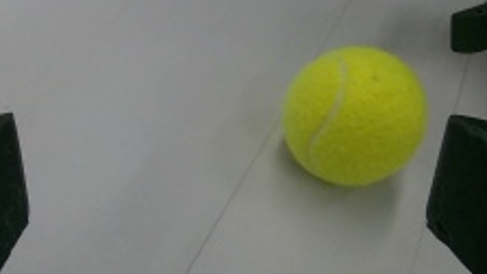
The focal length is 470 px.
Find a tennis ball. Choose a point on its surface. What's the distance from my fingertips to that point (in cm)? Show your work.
Where the fingertips would meet: pixel (218, 158), depth ≈ 10.8 cm
Tennis ball: pixel (355, 109), depth ≈ 19.9 cm
Ahead = object depth - fingertip depth = 19.9 - 10.8 = 9.1 cm
Right of the fingertips ≈ 6.2 cm
Down from the fingertips ≈ -2.4 cm
Distance = √(ahead² + right² + down²) = √(9.1² + 6.2² + (-2.4)²) = 11.3 cm
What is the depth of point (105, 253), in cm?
20.4
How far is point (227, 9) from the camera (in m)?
0.318
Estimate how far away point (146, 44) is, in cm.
28.5
